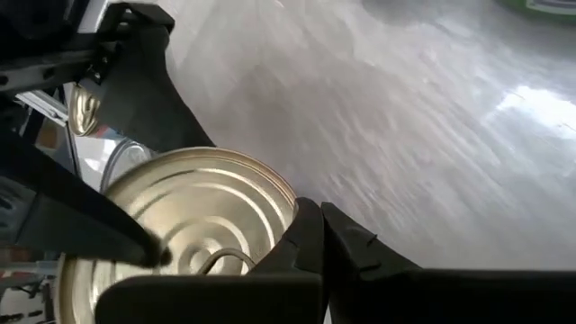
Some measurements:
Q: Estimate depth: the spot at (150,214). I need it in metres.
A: 0.113
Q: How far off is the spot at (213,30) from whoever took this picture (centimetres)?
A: 21.7
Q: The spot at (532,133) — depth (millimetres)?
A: 97
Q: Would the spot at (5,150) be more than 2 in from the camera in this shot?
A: Yes
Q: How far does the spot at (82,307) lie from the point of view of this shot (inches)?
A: 3.8
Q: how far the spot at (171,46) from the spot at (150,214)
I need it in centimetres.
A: 19.3
